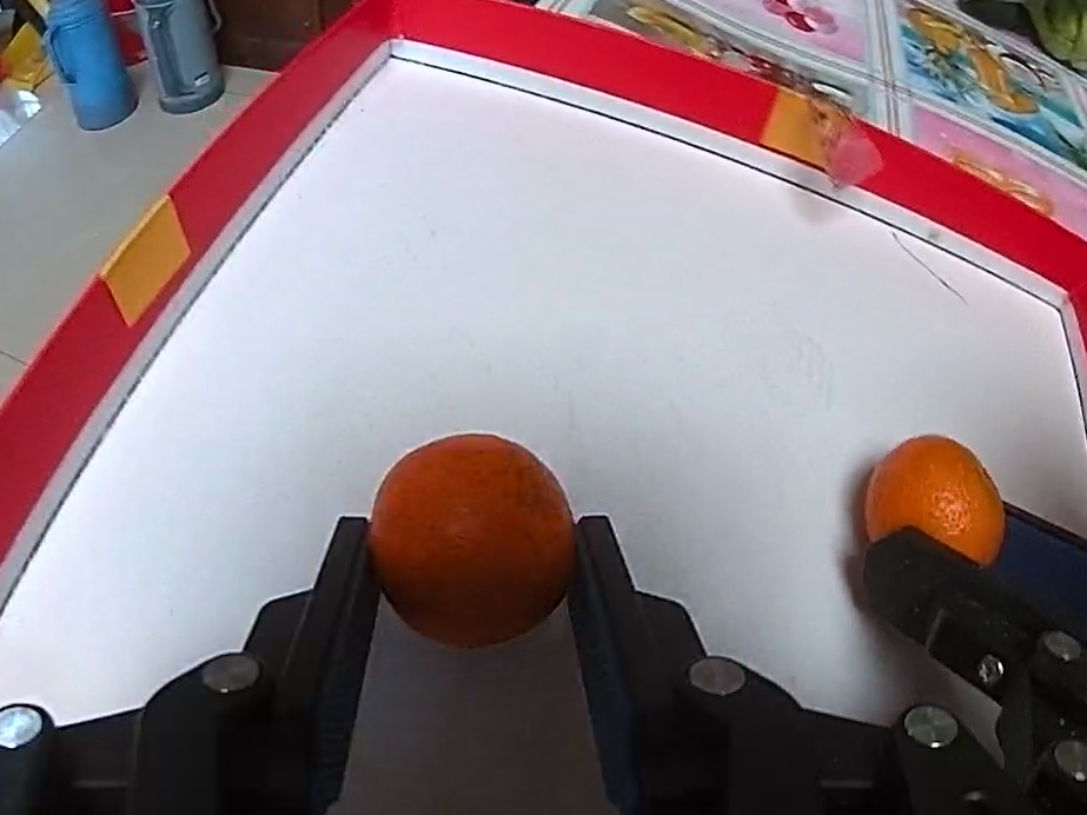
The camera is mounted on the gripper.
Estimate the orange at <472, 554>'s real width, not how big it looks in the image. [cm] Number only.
3.1
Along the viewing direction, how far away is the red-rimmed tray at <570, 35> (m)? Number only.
0.201
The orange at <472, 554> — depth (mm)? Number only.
100
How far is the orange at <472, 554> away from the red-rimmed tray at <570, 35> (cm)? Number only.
16.3
